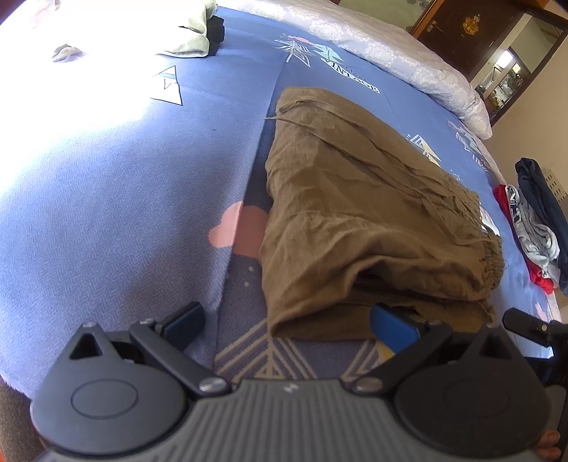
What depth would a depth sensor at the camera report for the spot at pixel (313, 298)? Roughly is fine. around 14 centimetres
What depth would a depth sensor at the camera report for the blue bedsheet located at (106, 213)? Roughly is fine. around 15 centimetres
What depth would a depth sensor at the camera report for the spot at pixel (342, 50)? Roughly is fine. around 66 centimetres
